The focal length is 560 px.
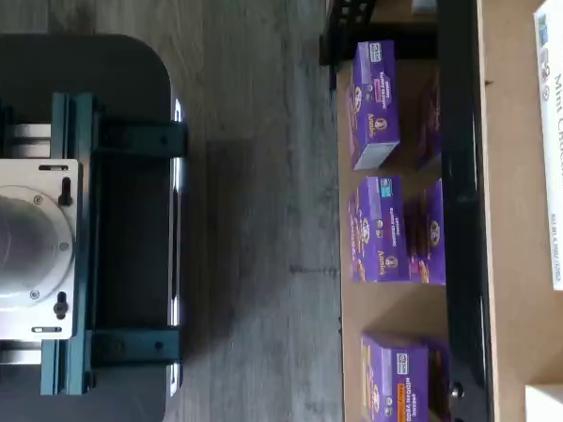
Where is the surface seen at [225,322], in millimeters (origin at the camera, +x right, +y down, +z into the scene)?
(-99, 195, 989)

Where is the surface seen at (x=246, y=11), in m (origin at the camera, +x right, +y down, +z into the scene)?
(-0.063, -0.363, 1.044)

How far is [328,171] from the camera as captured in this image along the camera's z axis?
100.8cm

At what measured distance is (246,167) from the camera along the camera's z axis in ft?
3.327

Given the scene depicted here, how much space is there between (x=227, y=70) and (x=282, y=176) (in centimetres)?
21.8

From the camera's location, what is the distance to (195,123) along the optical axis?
3.353 feet

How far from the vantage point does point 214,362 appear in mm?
982

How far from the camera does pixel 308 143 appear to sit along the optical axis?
3.333 feet

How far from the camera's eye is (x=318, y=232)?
1000 mm

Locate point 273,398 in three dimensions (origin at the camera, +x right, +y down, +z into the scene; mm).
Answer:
(-14, 321, 973)

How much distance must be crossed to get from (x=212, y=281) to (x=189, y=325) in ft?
0.283

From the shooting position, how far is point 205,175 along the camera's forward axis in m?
1.015

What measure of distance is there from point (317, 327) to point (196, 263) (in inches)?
9.42

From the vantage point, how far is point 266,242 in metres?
1.001

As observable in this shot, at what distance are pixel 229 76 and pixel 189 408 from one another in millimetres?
588

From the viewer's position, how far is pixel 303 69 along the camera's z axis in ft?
3.380

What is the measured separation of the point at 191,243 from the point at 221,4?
1.445 ft

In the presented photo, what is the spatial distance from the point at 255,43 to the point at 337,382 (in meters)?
0.620
